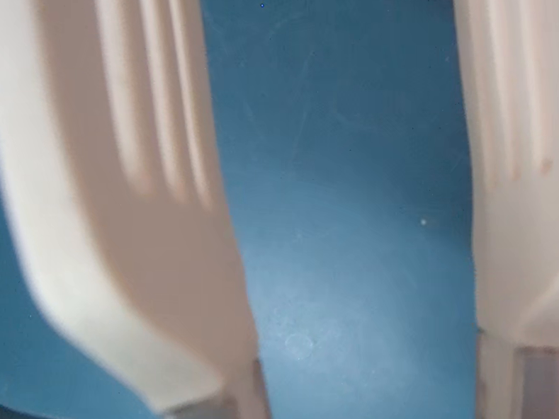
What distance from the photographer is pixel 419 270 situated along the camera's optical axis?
0.153 meters

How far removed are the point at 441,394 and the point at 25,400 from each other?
0.153 m

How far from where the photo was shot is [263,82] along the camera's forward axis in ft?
0.500

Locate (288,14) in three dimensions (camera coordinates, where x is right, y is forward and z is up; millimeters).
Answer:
(4, 146, 55)

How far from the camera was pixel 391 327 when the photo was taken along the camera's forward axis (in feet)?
0.525

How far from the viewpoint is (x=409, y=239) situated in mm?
152

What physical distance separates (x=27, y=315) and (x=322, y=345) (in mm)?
104

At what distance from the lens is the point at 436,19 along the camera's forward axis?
13.5 centimetres

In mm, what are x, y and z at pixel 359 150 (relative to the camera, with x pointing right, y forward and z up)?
(26, 150, 18)

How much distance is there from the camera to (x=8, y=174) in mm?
54

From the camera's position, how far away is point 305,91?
0.150 metres

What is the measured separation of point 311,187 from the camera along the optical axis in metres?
0.156

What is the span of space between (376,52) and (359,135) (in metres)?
0.024

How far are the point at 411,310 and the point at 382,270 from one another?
0.66 inches

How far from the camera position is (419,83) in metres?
0.140

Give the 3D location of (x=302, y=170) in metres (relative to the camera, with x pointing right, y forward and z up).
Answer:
(0.009, 0.155, 0.012)

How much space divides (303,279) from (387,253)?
29 millimetres
